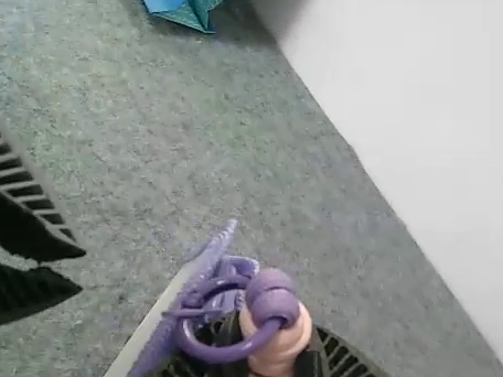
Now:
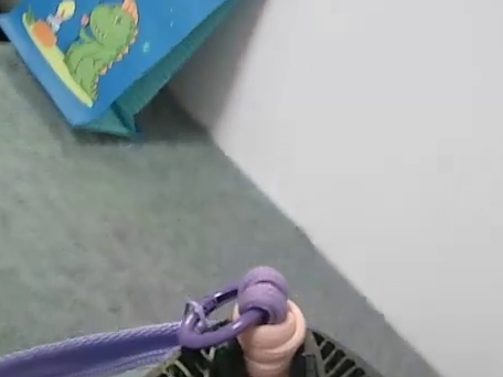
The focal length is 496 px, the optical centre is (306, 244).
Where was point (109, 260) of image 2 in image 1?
[174, 151]
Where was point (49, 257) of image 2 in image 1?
[122, 138]
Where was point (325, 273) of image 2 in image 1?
[368, 196]
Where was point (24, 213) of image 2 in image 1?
[102, 93]
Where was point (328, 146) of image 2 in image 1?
[393, 70]
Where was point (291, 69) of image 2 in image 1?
out of view
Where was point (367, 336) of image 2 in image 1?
[398, 260]
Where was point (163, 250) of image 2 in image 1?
[223, 149]
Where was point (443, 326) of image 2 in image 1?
[471, 263]
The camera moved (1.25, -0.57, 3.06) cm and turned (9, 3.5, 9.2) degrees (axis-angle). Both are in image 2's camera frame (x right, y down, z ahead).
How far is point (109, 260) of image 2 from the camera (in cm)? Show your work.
Match in image 1: (174, 151)
Lens distortion: small
Corrected for the turn = (174, 151) rotated by (-9, -3.5, -9.2) degrees = (136, 253)
Disparity in x = 136 − 109 = 27 px
Pixels from centre = 136 − 306 = -170 px
Depth = (focal length × move right − pixels from centre × move ahead) / disparity = (496 × 1.25 − (-170) × 3.06) / 27 = (620 − (-520.2)) / 27 = 1140.2 / 27 = 42.2 cm
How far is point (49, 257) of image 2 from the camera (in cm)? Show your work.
Match in image 1: (122, 138)
Lens distortion: small
Corrected for the turn = (122, 138) rotated by (-9, -3.5, -9.2) degrees = (82, 249)
Disparity in x = 82 − 49 = 33 px
Pixels from centre = 82 − 306 = -224 px
Depth = (focal length × move right − pixels from centre × move ahead) / disparity = (496 × 1.25 − (-224) × 3.06) / 33 = (620 − (-685.44)) / 33 = 1305.44 / 33 = 39.6 cm
